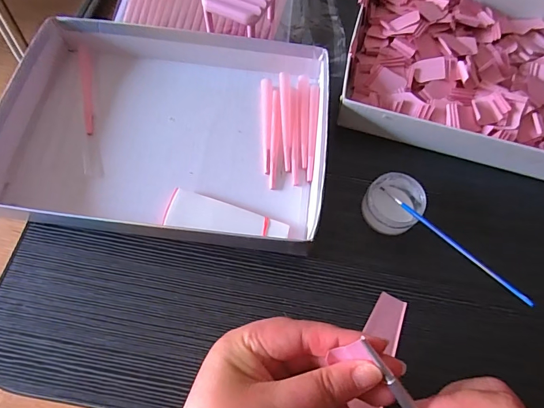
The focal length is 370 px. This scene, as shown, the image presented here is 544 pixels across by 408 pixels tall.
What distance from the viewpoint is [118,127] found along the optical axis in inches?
14.91

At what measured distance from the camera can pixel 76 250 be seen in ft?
1.08

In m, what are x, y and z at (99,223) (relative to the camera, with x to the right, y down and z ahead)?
(-0.155, 0.017, 0.335)

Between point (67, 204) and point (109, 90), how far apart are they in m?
0.13

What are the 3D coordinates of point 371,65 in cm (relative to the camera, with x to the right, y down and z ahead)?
(10.6, -14.7, 39.6)

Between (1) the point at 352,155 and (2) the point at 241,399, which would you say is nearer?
(2) the point at 241,399

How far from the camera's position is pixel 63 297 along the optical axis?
314 millimetres

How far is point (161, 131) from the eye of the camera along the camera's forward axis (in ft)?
1.23

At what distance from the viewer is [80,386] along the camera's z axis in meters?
0.28

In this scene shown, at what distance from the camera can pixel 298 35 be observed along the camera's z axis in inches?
16.58

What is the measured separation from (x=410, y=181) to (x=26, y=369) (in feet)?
1.16

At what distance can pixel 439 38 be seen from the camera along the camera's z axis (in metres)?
0.40

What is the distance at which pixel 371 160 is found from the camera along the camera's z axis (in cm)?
38.5

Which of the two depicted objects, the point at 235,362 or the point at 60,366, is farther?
the point at 60,366

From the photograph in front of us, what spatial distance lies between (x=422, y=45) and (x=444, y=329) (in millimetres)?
290

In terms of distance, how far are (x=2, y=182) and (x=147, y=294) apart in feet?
0.57

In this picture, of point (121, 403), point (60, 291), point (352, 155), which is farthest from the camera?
point (352, 155)

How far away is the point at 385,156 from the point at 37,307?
1.144ft

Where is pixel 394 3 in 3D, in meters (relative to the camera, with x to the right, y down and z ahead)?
(0.142, -0.233, 0.431)

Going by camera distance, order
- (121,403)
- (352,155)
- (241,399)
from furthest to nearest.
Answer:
(352,155)
(121,403)
(241,399)

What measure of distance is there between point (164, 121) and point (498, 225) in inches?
13.62

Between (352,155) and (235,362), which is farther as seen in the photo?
(352,155)

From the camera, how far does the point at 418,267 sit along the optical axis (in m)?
0.34
